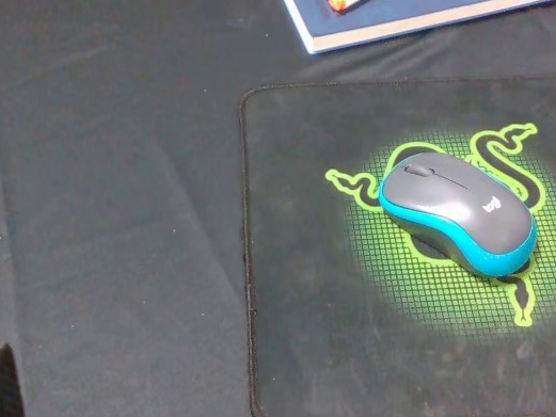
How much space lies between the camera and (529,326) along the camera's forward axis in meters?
0.372

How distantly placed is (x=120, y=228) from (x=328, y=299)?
0.443 ft

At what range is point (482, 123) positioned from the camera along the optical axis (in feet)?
1.491

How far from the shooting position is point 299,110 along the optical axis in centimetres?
45.5

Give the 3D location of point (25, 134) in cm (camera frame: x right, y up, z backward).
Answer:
(-17.0, 5.0, -43.7)

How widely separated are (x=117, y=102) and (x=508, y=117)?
273 mm

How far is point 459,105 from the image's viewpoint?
46.3 centimetres

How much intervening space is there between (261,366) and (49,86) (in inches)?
10.04

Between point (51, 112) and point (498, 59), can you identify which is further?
point (498, 59)

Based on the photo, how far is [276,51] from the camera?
1.596 feet

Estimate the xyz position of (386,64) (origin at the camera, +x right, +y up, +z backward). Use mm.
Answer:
(80, 106, -483)

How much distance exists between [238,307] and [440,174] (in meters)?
0.141

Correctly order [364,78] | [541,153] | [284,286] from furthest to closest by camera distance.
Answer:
[364,78] > [541,153] > [284,286]

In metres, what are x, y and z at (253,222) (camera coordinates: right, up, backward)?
(-0.015, -0.009, -0.403)

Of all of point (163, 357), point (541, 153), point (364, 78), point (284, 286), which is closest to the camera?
point (163, 357)

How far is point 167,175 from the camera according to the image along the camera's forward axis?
422mm

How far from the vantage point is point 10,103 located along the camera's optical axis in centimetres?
45.1

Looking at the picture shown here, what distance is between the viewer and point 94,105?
1.487ft

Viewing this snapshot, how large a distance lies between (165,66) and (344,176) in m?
0.159

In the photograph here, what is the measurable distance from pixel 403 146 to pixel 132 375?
229 millimetres

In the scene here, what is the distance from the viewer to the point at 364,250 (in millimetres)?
395

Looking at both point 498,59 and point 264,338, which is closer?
point 264,338
